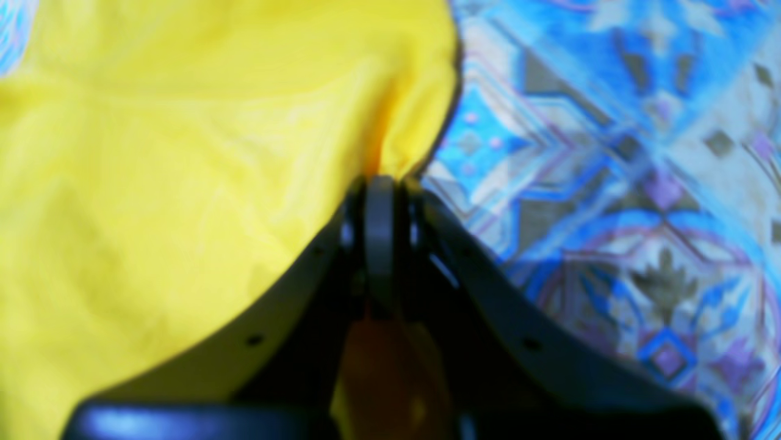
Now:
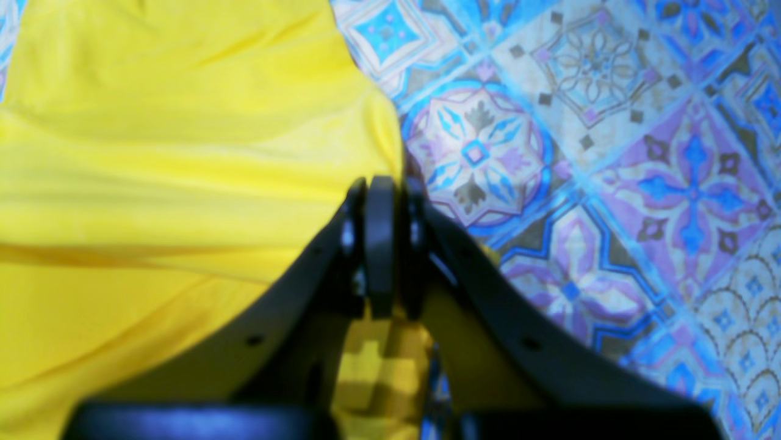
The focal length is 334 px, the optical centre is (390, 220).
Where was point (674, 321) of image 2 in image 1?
out of view
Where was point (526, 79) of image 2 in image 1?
[771, 197]
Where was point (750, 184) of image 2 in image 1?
out of view
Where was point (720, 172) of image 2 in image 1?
out of view
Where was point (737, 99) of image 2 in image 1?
out of view
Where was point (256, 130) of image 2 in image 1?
hidden
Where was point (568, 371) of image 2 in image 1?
on the gripper
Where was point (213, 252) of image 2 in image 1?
out of view
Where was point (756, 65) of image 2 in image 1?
out of view
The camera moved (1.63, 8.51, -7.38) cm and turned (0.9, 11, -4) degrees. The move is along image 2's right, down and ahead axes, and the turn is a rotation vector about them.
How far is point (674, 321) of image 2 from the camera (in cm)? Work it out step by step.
In image 1: out of view, so can't triangulate
Depth by eye ≈ 17.9 cm
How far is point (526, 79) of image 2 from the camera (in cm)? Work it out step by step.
In image 1: (771, 197)
Lens distortion: too large to triangulate
Depth by eye ≈ 19.6 cm
